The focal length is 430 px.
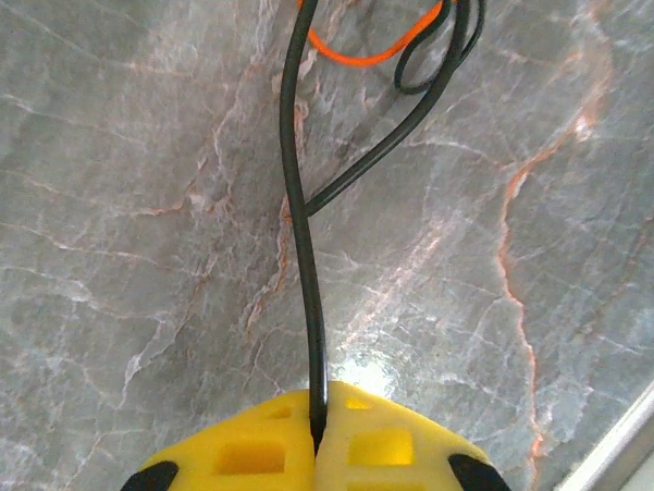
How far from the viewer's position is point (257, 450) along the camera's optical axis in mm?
72

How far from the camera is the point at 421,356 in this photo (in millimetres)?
119

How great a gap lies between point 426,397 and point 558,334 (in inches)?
1.75

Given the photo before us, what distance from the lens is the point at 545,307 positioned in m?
0.125

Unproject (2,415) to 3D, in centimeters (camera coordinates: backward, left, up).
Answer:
(-9.9, 7.7, -4.0)

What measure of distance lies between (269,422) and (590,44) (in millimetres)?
125

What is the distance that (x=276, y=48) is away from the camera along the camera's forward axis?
0.100 meters

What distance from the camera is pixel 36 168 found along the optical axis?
0.094 metres

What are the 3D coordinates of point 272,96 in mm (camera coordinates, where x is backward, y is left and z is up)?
(-102, 13, 35)

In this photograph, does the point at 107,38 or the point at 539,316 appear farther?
the point at 539,316

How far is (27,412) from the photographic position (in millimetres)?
100

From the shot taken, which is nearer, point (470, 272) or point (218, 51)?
point (218, 51)

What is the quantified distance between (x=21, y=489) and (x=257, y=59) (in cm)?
11.9

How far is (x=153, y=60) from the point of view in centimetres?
9.5

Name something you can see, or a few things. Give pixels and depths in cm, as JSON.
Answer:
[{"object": "metal rail", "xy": [618, 444], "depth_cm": 13.4}]

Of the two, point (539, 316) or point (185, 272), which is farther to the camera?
point (539, 316)

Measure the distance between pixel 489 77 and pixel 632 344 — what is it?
0.094 meters

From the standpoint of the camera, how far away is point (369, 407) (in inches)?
3.09
